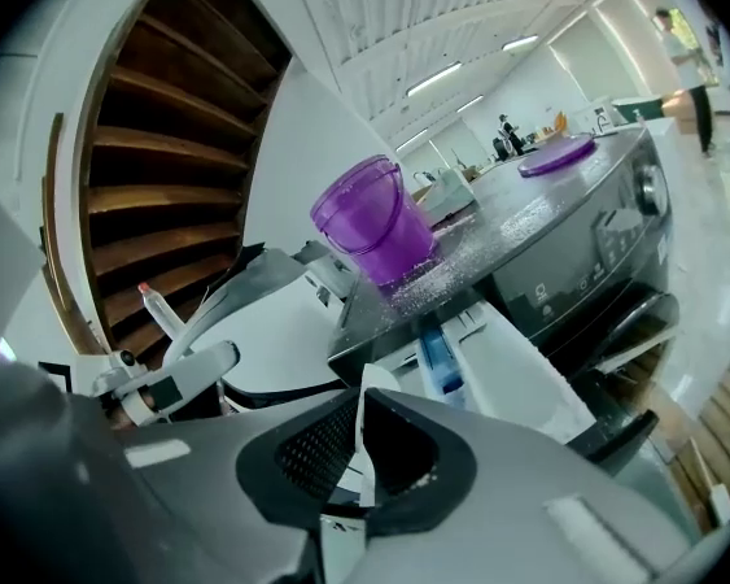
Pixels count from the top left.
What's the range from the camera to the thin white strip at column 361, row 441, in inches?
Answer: 3.7 in
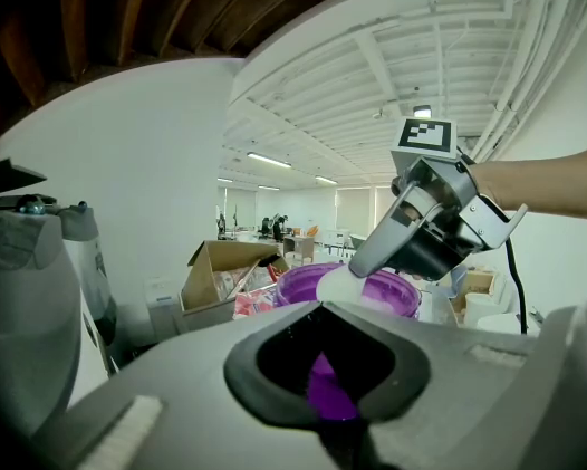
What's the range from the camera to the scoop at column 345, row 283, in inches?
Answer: 6.4 in
